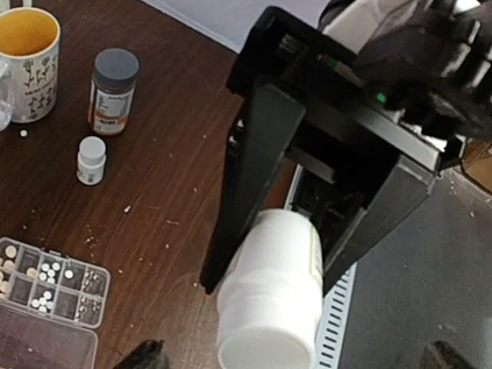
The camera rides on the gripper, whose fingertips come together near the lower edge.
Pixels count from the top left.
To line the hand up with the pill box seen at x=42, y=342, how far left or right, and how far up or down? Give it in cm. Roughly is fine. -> 25 to the left; 20 down
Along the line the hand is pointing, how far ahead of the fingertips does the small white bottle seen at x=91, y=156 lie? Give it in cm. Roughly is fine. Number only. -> 29
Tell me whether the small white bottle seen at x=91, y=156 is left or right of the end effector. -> left
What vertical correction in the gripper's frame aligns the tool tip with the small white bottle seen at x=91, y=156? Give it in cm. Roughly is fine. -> 7 down
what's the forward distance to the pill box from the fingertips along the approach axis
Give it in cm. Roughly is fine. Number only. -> 14
